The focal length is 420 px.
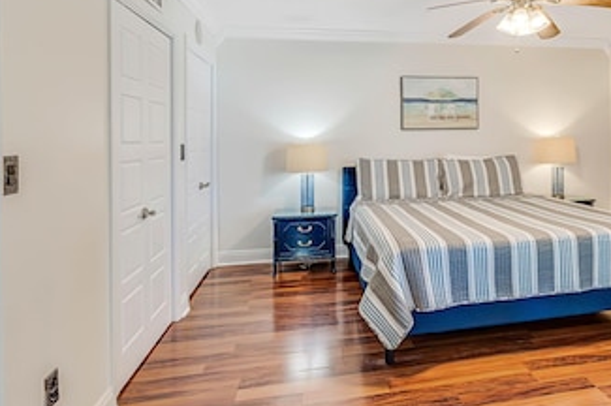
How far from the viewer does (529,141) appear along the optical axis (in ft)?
14.6

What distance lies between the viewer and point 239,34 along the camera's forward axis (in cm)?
437

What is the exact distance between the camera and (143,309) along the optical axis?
9.41 ft

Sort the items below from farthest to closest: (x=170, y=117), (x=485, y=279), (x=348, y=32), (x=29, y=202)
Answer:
(x=348, y=32) > (x=170, y=117) > (x=485, y=279) > (x=29, y=202)

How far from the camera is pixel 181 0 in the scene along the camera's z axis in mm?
3220

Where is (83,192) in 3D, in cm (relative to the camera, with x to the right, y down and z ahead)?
(-88, -8, 206)

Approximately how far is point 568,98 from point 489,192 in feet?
5.41

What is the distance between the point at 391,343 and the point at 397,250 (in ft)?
1.60

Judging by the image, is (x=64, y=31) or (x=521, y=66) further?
(x=521, y=66)

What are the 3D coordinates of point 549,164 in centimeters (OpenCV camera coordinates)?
(286, -43, 441)

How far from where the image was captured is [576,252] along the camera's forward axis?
242 centimetres

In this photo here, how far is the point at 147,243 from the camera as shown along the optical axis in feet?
9.39

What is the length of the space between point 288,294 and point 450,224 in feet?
5.06

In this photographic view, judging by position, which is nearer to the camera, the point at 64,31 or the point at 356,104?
the point at 64,31

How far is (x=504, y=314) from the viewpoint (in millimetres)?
2541

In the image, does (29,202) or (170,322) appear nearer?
(29,202)

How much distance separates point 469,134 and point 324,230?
76.4 inches

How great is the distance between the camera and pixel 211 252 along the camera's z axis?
4.62m

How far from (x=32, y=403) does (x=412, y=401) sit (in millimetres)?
1518

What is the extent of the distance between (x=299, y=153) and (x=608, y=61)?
3855mm

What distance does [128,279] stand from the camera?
2.62m

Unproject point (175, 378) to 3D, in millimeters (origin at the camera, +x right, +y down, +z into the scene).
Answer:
(-623, 899, 2701)

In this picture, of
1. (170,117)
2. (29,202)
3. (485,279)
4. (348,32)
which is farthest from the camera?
(348,32)
